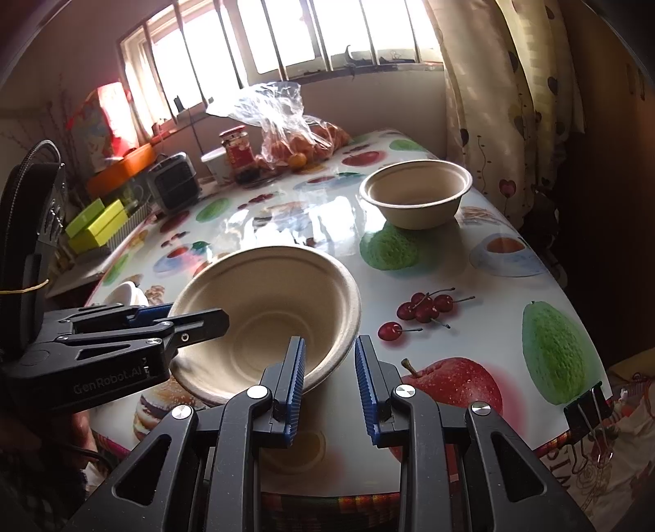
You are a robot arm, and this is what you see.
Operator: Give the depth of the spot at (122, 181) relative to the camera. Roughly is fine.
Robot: 580 millimetres
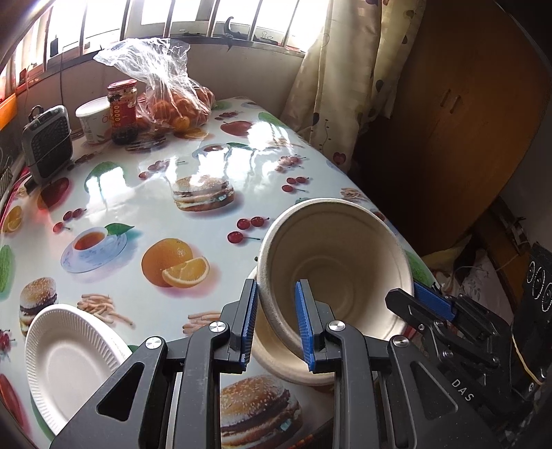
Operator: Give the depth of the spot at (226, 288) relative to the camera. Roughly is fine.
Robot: 221 millimetres
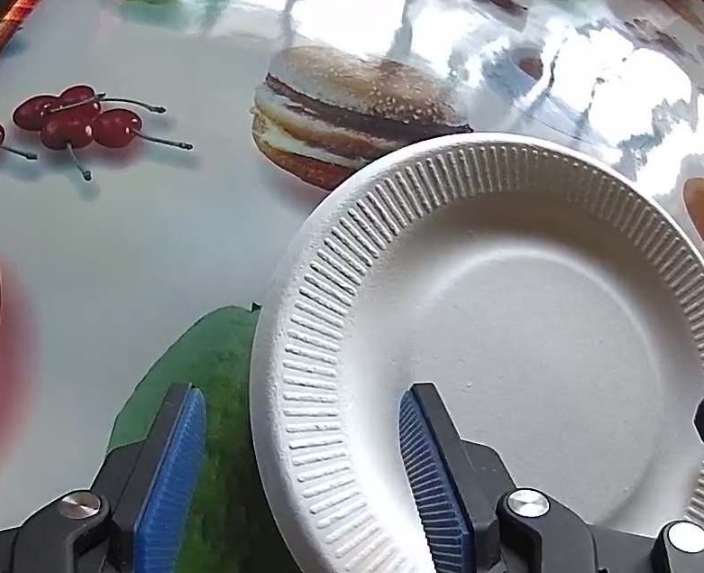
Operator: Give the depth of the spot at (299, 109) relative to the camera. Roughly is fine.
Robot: 206 millimetres
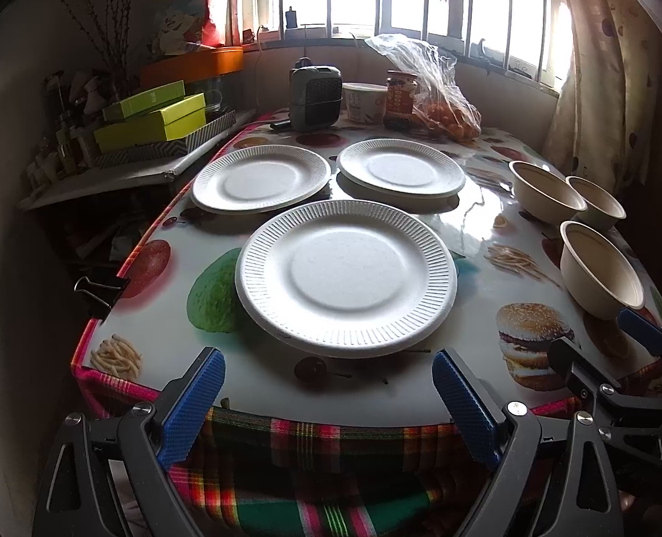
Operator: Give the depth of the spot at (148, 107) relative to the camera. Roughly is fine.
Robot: 386 millimetres
